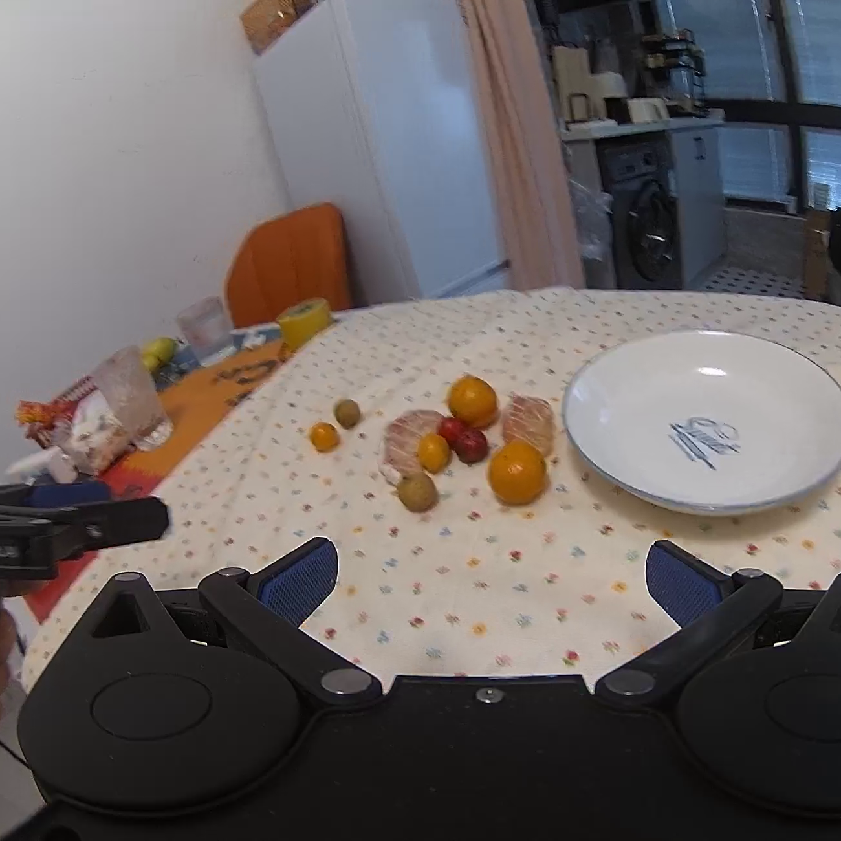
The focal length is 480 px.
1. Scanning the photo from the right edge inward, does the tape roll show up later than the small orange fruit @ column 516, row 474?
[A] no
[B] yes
B
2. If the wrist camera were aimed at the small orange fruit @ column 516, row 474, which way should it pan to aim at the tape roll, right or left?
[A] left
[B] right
A
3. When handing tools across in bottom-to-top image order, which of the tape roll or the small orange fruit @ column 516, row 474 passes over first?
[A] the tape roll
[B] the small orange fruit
B
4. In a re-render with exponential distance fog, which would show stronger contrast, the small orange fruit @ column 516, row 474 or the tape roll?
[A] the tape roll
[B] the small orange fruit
B
